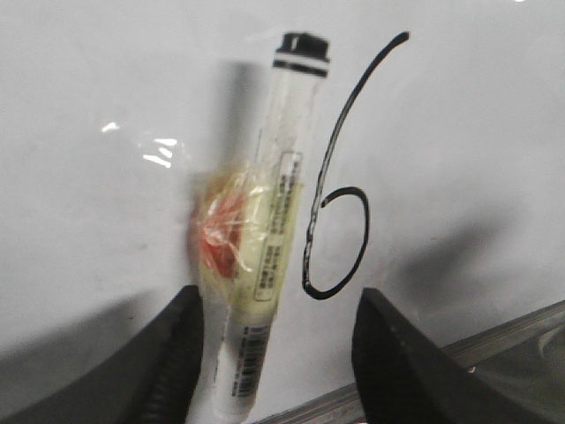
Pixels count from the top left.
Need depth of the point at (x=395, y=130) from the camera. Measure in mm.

Around 158 mm

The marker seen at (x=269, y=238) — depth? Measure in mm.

Around 120 mm

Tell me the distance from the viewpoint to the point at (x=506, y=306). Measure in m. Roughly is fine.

Around 0.27 m

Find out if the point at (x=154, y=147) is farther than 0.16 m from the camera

No

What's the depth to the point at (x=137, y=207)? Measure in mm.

Around 113 mm

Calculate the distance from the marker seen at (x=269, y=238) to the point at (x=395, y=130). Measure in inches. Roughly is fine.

Around 3 in

